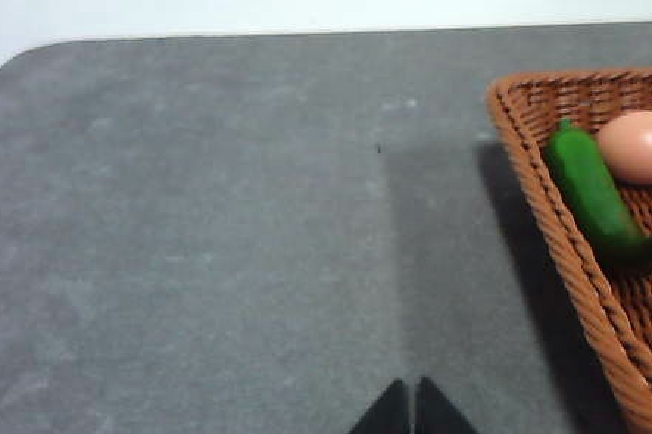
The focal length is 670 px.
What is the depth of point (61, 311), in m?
0.330
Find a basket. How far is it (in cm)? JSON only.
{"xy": [639, 368], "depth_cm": 20.4}
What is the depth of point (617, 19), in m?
0.737
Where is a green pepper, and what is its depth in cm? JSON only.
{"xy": [602, 193], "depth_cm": 34.2}
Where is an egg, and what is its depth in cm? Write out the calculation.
Pixel: (648, 147)
Endpoints: (649, 111), (649, 184)
Span in the image = 184 - 111 = 73 px
Physical span ~ 4.4 cm
Distance from the camera = focal length * physical span / span in the image = 670 * 4.4 / 73 = 40.4 cm
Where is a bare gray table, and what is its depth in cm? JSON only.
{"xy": [196, 264], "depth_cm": 36.1}
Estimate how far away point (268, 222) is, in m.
0.394
